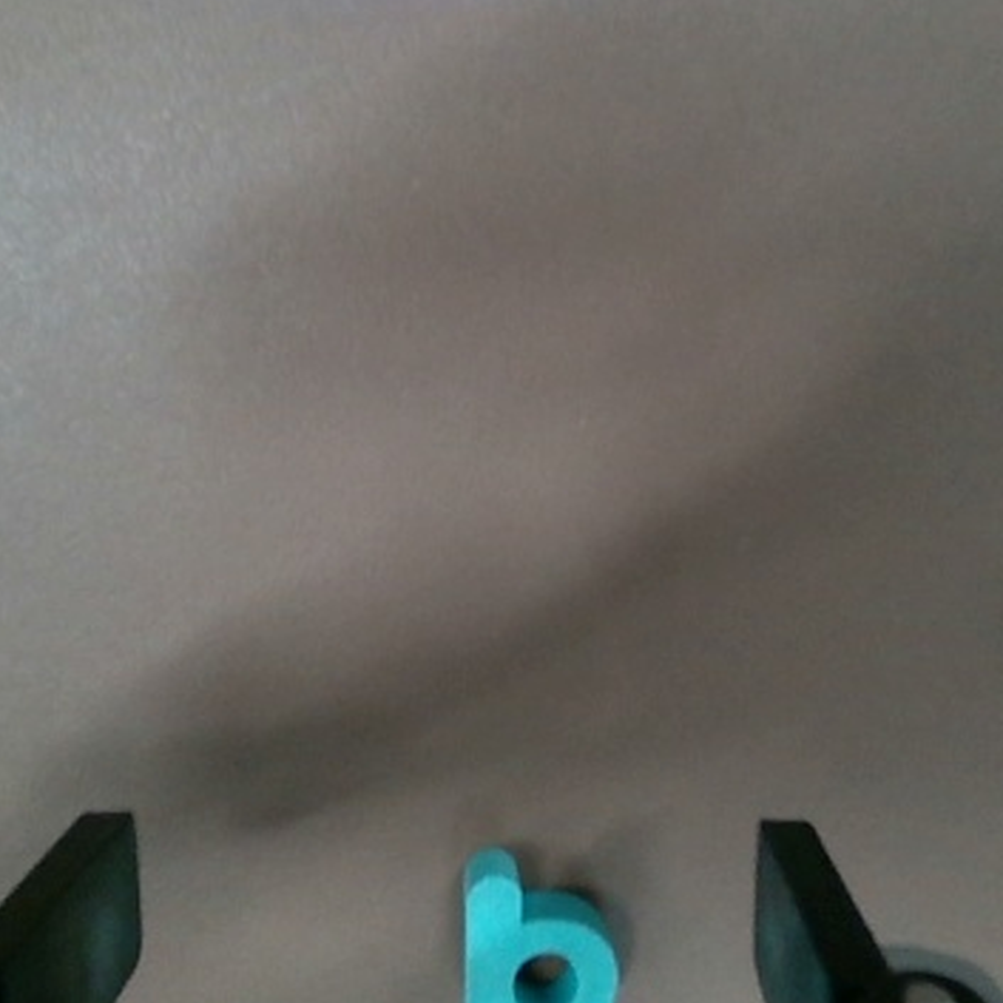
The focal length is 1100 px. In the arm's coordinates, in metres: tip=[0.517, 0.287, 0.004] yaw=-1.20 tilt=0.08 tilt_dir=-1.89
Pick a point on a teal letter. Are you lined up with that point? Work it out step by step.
Teal letter: pixel (512, 927)
Spot straight below the gripper: (456, 809)
Gap right in the image ≈ 0.009 m
Gap up in the image ≈ -0.015 m
Image right, in the arm's axes = (cos(yaw), sin(yaw)) = (cos(-1.20), sin(-1.20)) = (0.362, -0.932)
Image up, in the arm's axes = (-sin(yaw), cos(yaw)) = (0.932, 0.362)
Move = gap right * image right + gap up * image up = 0.009 * (0.362, -0.932) + (-0.015) * (0.932, 0.362) = (-0.011, -0.014) m
New position = tip + move = (0.517, 0.287) + (-0.011, -0.014) = (0.506, 0.273) m
Length of the move = sqrt((-0.011)^2 + (-0.014)^2) = 0.018 m
Lined up (within 0.02 m)? 0.018 < 0.02, so yes
